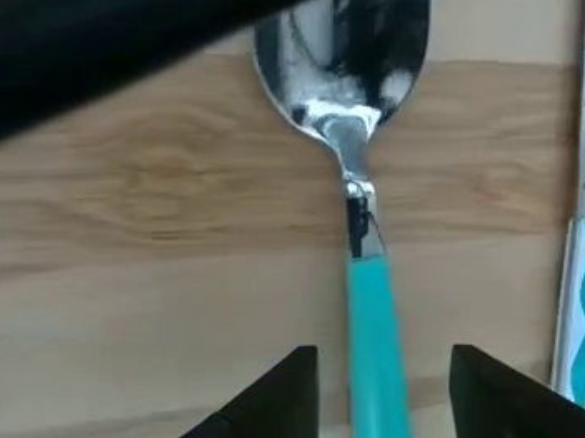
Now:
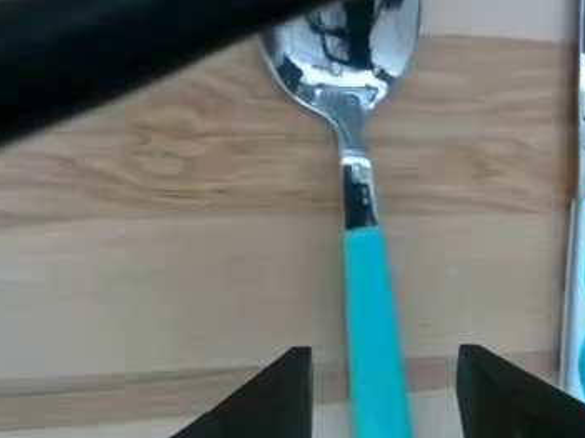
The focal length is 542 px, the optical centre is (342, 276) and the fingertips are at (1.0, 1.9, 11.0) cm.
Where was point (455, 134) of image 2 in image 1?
[459, 160]
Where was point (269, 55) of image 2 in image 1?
[270, 87]
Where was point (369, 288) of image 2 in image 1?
[374, 321]
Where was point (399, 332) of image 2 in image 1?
[401, 354]
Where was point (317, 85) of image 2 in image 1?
[319, 114]
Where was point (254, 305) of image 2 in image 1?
[254, 341]
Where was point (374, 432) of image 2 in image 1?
out of view
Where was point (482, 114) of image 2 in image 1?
[485, 139]
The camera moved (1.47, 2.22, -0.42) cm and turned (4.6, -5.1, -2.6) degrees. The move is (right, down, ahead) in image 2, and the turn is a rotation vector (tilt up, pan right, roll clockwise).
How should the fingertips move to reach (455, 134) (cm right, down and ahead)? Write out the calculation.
Same point in image 1: (459, 160)
Lens distortion: small
Corrected for the turn = (459, 160) rotated by (-4.6, 5.1, 2.6) degrees = (513, 209)
Shift in y = 209 - 134 = 75 px
Pixels from centre = 209 - 276 = -67 px
Depth = (focal length * move down - pixels from centre * move ahead) / shift = (542 * 2.22 - (-67) * (-0.42)) / 75 = (1203.24 - 28.14) / 75 = 1175.1 / 75 = 15.7 cm
Right of the camera = (x - centre x) * depth / focal length = (455 - 342) * 15.7 / 542 = 3.3 cm
Down from the camera = (y - centre y) * depth / focal length = (134 - 276) * 15.7 / 542 = -4.1 cm
Offset = (right, down, depth) - fingertips = (3.3, -4.1, 15.7) - (1.0, 1.9, 11.0) = (2.3, -6.0, 4.7) cm
Is that point where the fingertips would close? no
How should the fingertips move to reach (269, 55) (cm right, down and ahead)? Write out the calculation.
Same point in image 1: (270, 87)
Lens distortion: small
Corrected for the turn = (270, 87) rotated by (-4.6, 5.1, 2.6) degrees = (327, 134)
Shift in y = 134 - 55 = 79 px
Pixels from centre = 134 - 276 = -142 px
Depth = (focal length * move down - pixels from centre * move ahead) / shift = (542 * 2.22 - (-142) * (-0.42)) / 79 = (1203.24 - 59.64) / 79 = 1143.6 / 79 = 14.5 cm
Right of the camera = (x - centre x) * depth / focal length = (269 - 342) * 14.5 / 542 = -2.0 cm
Down from the camera = (y - centre y) * depth / focal length = (55 - 276) * 14.5 / 542 = -5.9 cm
Offset = (right, down, depth) - fingertips = (-2.0, -5.9, 14.5) - (1.0, 1.9, 11.0) = (-3.0, -7.8, 3.5) cm
Is that point where the fingertips would close? no
